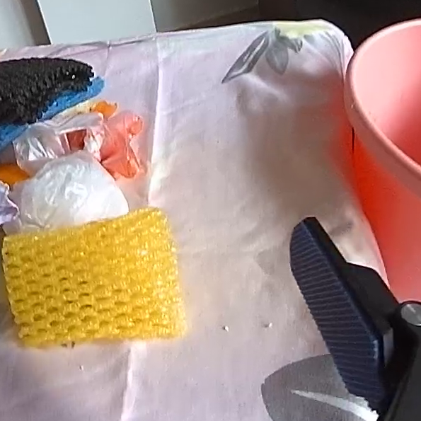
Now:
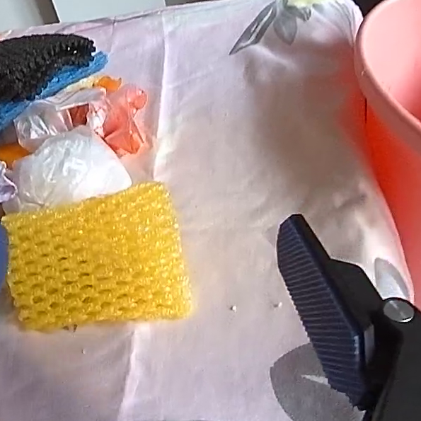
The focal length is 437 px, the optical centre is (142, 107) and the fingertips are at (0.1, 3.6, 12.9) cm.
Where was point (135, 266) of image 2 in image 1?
[133, 287]
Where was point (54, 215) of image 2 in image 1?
[56, 237]
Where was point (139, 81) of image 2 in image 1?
[134, 106]
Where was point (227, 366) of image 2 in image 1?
[221, 383]
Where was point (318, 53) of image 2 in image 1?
[308, 84]
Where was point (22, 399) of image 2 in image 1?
[22, 412]
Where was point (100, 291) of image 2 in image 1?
[99, 310]
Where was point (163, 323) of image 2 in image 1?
[159, 342]
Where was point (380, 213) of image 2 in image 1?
[366, 241]
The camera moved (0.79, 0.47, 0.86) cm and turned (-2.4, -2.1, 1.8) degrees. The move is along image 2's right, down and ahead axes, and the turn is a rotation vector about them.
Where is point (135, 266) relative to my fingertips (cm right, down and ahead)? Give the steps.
Match in image 1: (133, 287)
Lens distortion: noticeable, but triangulation still works here
Without the rotation = (133, 287) rotated by (2.4, 2.1, -1.8) degrees = (154, 266)
Parallax in x = 154 - 135 = 19 px
Pixels from centre = 154 - 142 = 12 px
Depth = (focal length · move right - pixels from centre · move ahead) / parallax = (437 · 0.79 - 12 · 0.86) / 19 = (345.23 - 10.32) / 19 = 334.91 / 19 = 17.6 cm
Right of the camera ≈ -0.3 cm
Down from the camera ≈ 6.7 cm
Offset = (right, down, depth) - fingertips = (-0.3, 6.7, 17.6) - (0.1, 3.6, 12.9) = (-0.4, 3.1, 4.7) cm
Between the fingers? no
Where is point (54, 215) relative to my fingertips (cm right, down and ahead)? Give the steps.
Match in image 1: (56, 237)
Lens distortion: small
Without the rotation = (56, 237) rotated by (2.4, 2.1, -1.8) degrees = (77, 219)
Parallax in x = 77 - 54 = 23 px
Pixels from centre = 77 - 142 = -65 px
Depth = (focal length · move right - pixels from centre · move ahead) / parallax = (437 · 0.79 - (-65) · 0.86) / 23 = (345.23 - (-55.9)) / 23 = 401.13 / 23 = 17.4 cm
Right of the camera ≈ -3.7 cm
Down from the camera ≈ 4.5 cm
Offset = (right, down, depth) - fingertips = (-3.7, 4.5, 17.4) - (0.1, 3.6, 12.9) = (-3.8, 0.9, 4.5) cm
Between the fingers? no
